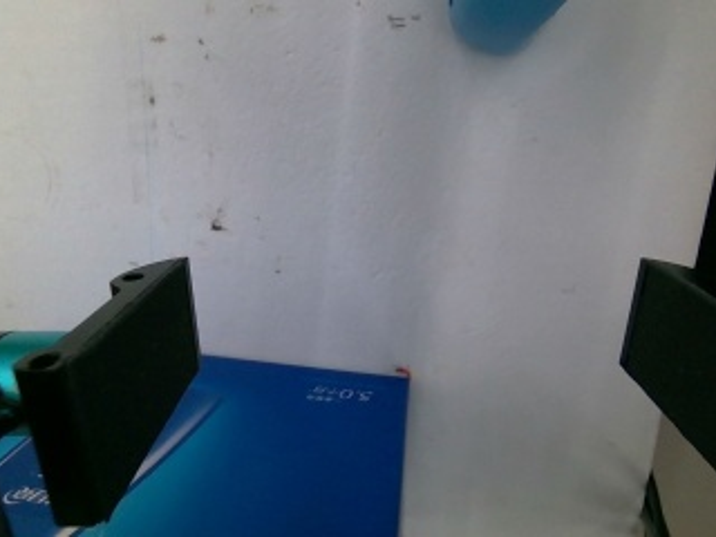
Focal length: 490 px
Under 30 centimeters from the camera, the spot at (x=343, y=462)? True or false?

true

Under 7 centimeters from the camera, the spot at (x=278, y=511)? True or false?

false

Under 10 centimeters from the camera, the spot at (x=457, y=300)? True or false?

false

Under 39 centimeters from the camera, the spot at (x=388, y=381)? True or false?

true

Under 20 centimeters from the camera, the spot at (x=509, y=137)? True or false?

false

